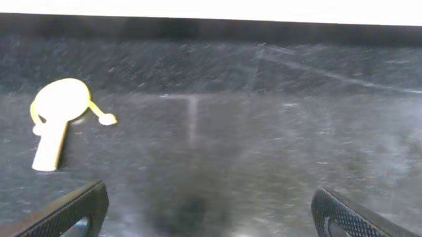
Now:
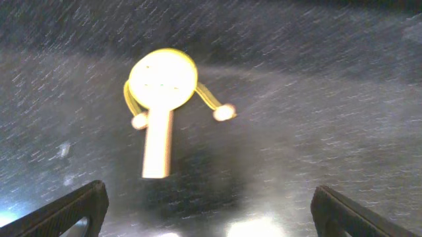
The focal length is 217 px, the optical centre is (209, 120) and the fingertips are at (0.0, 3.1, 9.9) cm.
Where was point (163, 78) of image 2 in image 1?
[60, 96]
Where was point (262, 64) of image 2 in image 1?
[145, 83]
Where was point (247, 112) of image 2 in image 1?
[129, 118]
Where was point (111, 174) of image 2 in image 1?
[14, 172]
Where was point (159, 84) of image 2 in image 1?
[58, 101]
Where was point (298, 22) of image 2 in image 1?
[175, 52]
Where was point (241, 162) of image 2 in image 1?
[120, 155]
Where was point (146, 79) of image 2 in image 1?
[46, 98]
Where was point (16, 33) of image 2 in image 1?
out of view
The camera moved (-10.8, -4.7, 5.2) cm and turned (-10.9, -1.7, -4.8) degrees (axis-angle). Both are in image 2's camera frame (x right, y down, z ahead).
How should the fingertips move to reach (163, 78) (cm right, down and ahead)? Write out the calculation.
Same point in image 1: (60, 96)
Lens distortion: small
Without the rotation = (60, 96) rotated by (10.9, 1.7, 4.8) degrees = (67, 41)
Parallax in x = 67 - 163 = -96 px
Pixels from centre = 67 - 209 = -142 px
Depth = (focal length * move right - pixels from centre * move ahead) / parallax = (217 * (-10.8) - (-142) * 5.2) / (-96) = (-2343.6 - (-738.4)) / (-96) = -1605.2 / (-96) = 16.7 cm
Right of the camera = (x - centre x) * depth / focal length = (163 - 209) * 16.7 / 217 = -3.5 cm
Down from the camera = (y - centre y) * depth / focal length = (78 - 120) * 16.7 / 217 = -3.2 cm
Offset = (right, down, depth) - fingertips = (-3.5, -3.2, 16.7) - (0.0, 3.1, 9.9) = (-3.5, -6.3, 6.8) cm
If I closed now, would that point be between the fingertips? no
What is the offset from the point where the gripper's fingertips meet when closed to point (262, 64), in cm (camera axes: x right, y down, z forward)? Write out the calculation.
Same point in image 1: (145, 83)
Lens distortion: small
Without the rotation = (145, 83) rotated by (10.9, 1.7, 4.8) degrees = (154, 34)
Parallax in x = 154 - 262 = -108 px
Pixels from centre = 154 - 209 = -55 px
Depth = (focal length * move right - pixels from centre * move ahead) / parallax = (217 * (-10.8) - (-55) * 5.2) / (-108) = (-2343.6 - (-286)) / (-108) = -2057.6 / (-108) = 19.1 cm
Right of the camera = (x - centre x) * depth / focal length = (262 - 209) * 19.1 / 217 = 4.7 cm
Down from the camera = (y - centre y) * depth / focal length = (64 - 120) * 19.1 / 217 = -4.9 cm
Offset = (right, down, depth) - fingertips = (4.7, -4.9, 19.1) - (0.0, 3.1, 9.9) = (4.7, -8.0, 9.2) cm
If I closed now, would that point be between the fingertips? no
